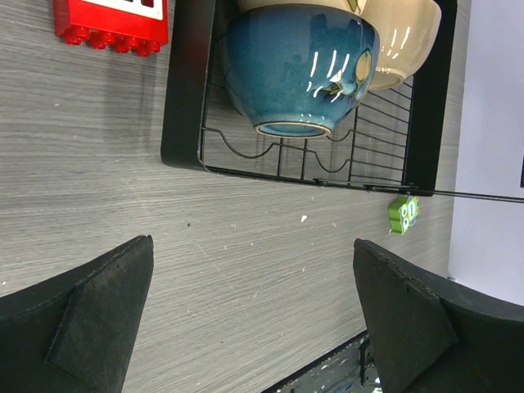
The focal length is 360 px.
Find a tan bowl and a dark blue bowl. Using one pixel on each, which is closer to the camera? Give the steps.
Tan bowl: at (406, 20), depth ≈ 31.6 cm
Dark blue bowl: at (300, 49), depth ≈ 22.0 cm
Compare the depths: 22.0 < 31.6
Closer to the camera: dark blue bowl
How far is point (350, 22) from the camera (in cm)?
22.2
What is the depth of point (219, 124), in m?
0.318
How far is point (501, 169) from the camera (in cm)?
71.7
